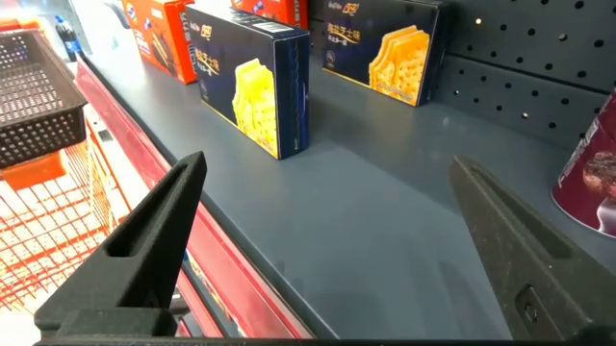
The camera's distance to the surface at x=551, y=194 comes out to 12.9 inches.
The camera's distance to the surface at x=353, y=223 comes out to 11.8 inches.
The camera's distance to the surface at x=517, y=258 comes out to 3.3 inches.
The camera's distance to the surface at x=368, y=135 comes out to 16.3 inches.
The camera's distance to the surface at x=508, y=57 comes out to 16.7 inches.
